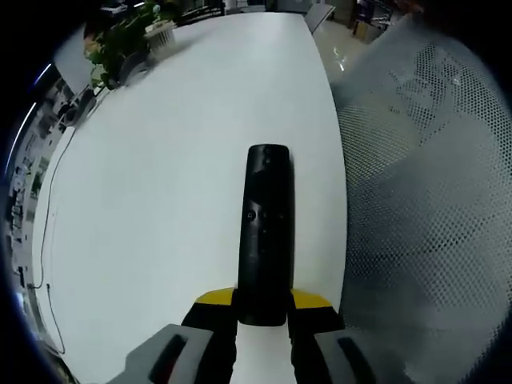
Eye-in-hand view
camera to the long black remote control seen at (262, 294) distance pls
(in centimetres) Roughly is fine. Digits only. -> 10
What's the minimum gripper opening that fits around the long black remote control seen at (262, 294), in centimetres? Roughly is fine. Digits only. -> 4
